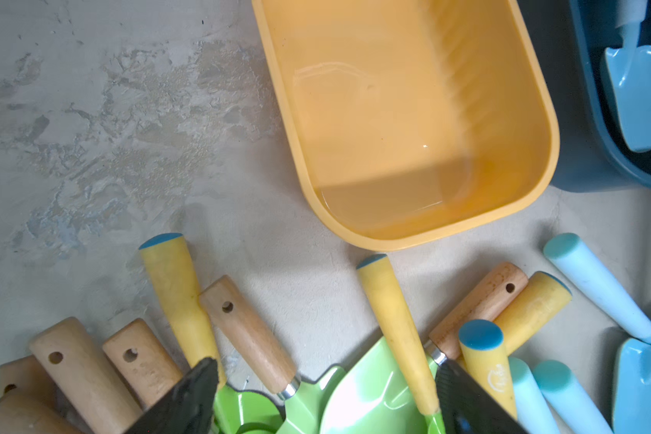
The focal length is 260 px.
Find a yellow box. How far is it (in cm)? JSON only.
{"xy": [417, 108], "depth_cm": 21.5}
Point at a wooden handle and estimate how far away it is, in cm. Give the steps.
Pixel: (234, 315)
Opposite edges: (210, 285), (287, 384)
Size in the image = √((287 − 210)² + (384 − 285)²) = 125 px
Actual size ≈ 7.9 cm
Distance from the camera = focal length × actual size ÷ size in the image = 260 × 7.9 ÷ 125 = 16.4 cm
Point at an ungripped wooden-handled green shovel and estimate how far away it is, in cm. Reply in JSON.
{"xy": [375, 272], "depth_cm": 17.8}
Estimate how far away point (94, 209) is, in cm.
19.0
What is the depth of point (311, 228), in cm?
20.2
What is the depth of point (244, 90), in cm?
21.1
